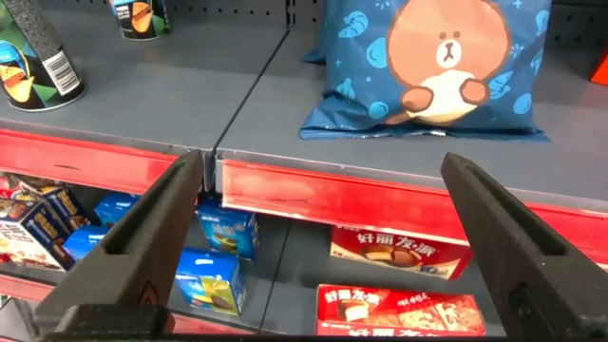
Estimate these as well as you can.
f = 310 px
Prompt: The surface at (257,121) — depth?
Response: 0.299 m.

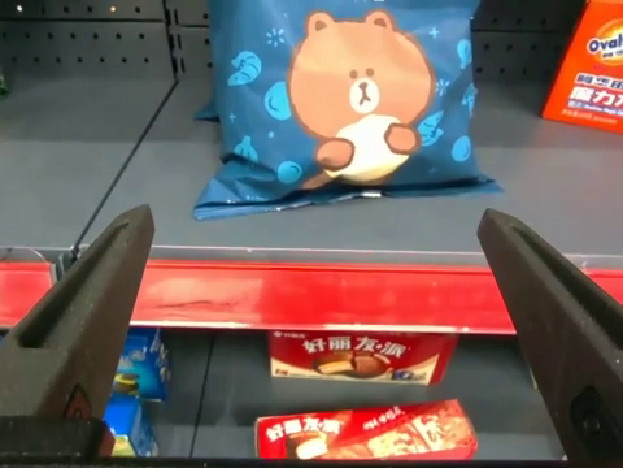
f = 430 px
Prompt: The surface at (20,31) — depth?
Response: 0.435 m.

